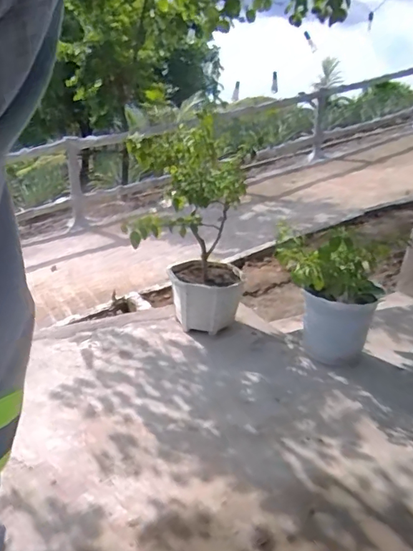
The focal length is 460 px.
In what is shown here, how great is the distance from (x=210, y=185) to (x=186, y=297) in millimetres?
455

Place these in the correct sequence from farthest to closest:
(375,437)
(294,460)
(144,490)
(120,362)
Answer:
(120,362), (375,437), (294,460), (144,490)

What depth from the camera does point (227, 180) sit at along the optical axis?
1696 mm

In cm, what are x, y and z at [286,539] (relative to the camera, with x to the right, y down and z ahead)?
(17.4, 57.5, 98.8)

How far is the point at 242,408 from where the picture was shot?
1.410 m

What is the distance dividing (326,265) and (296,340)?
33.9 cm

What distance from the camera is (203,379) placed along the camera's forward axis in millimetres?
1533

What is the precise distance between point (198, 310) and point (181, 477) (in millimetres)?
724

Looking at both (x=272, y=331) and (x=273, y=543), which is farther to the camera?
(x=272, y=331)

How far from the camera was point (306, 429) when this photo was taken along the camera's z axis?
1335 millimetres

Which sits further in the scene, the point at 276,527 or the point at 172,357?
the point at 172,357

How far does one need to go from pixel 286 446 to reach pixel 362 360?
66.1 cm

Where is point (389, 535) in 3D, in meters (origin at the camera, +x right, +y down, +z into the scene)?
(0.406, 0.576, 1.008)

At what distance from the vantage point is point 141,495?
3.506ft

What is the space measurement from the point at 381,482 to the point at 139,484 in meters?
0.607

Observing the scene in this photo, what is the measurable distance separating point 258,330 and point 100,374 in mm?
684

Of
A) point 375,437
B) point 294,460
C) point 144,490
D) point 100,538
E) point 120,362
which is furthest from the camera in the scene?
point 120,362

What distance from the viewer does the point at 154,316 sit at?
1999 mm

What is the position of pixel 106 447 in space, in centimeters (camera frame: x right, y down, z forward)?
(-26.3, 45.4, 120.4)

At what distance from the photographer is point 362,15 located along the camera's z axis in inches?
92.69

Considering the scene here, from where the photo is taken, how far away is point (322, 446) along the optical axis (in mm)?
1264

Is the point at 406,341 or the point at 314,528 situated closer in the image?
the point at 314,528

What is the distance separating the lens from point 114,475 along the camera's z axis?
3.652 ft
